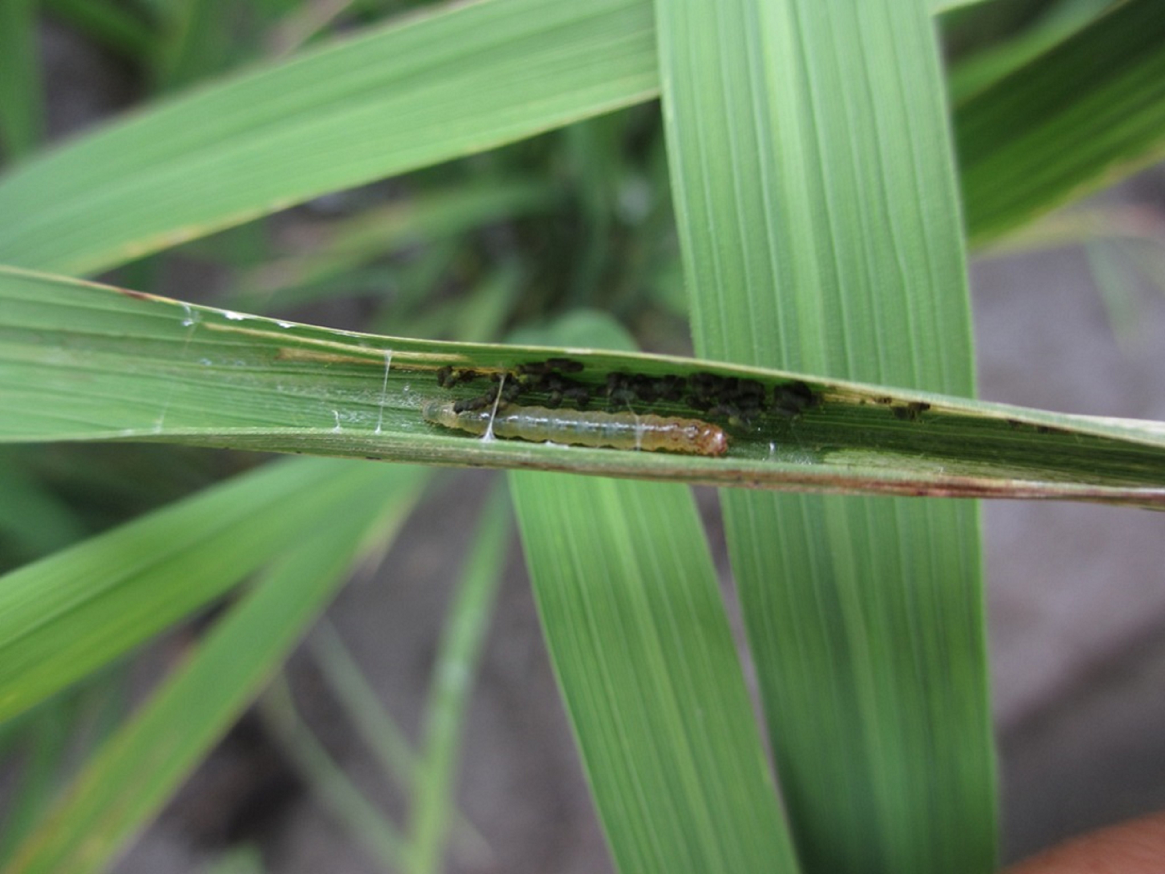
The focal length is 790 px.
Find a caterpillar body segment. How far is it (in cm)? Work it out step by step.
Location: (585, 429)
Edges: (424, 415), (727, 441)
Size in the image = sqrt((727 - 424)^2 + (441 - 415)^2) = 304 px
Physical size ≈ 1.9 cm
Distance = focal length * physical size / size in the image = 790 * 1.9 / 304 = 4.9 cm
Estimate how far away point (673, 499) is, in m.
0.054
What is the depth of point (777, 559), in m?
0.052
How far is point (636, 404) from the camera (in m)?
0.048
